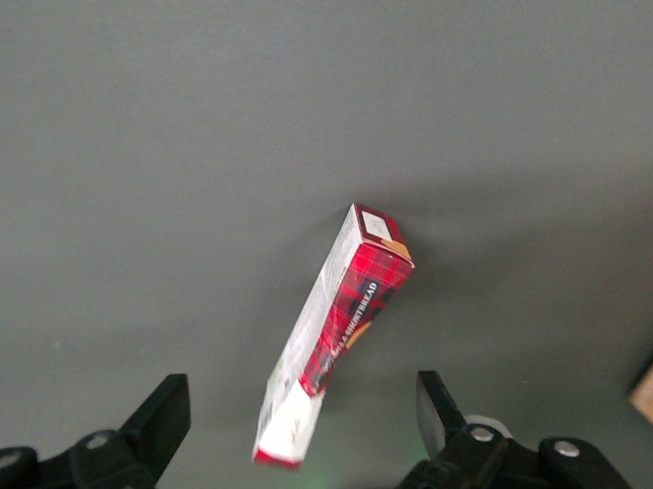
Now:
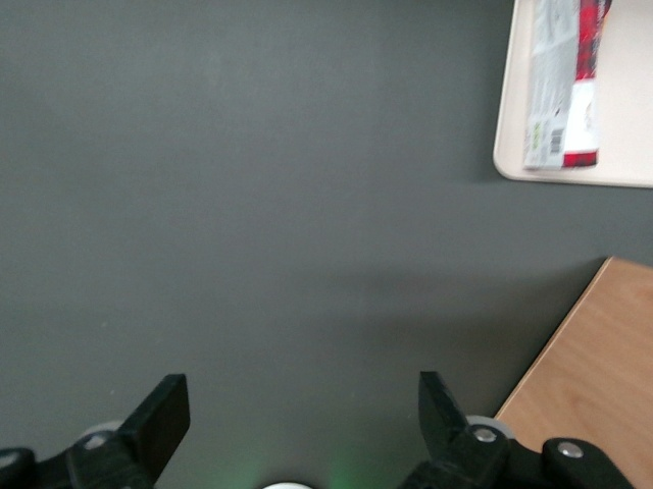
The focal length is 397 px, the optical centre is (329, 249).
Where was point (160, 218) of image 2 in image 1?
[84, 162]
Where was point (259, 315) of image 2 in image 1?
[282, 283]
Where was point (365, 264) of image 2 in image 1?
[435, 168]
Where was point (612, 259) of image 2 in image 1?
out of view
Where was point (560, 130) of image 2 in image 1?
out of view
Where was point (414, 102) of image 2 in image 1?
out of view
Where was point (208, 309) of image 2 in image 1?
[202, 290]
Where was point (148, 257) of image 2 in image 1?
[86, 230]
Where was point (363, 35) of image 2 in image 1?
out of view
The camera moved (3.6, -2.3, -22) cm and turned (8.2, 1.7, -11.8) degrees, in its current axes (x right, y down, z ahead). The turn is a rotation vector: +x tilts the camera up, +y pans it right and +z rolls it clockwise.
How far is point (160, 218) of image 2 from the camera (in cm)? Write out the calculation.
Match in image 1: (84, 162)
Lens distortion: small
Corrected for the turn = (84, 162) rotated by (-8.2, -1.7, 11.8) degrees = (92, 170)
Disparity in x = 92 - 160 = -68 px
Pixels from centre = 92 - 329 = -237 px
Depth = (focal length * move right - pixels from centre * move ahead) / disparity = (397 * 3.6 - (-237) * (-22)) / (-68) = (1429.2 - 5214) / (-68) = -3784.8 / (-68) = 55.7 cm
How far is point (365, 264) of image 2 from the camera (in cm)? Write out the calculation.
Match in image 1: (435, 168)
Lens distortion: small
Corrected for the turn = (435, 168) rotated by (-8.2, -1.7, 11.8) degrees = (429, 247)
Disparity in x = 429 - 365 = 64 px
Pixels from centre = 429 - 329 = 100 px
Depth = (focal length * move right - pixels from centre * move ahead) / disparity = (397 * 3.6 - 100 * (-22)) / 64 = (1429.2 - (-2200)) / 64 = 3629.2 / 64 = 56.7 cm
